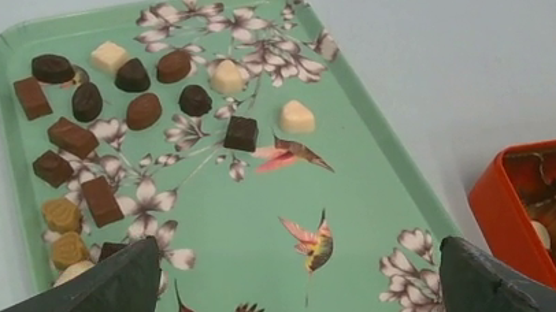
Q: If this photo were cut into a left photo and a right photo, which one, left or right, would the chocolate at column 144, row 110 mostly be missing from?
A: right
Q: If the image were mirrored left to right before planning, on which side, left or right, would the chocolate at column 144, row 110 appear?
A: right
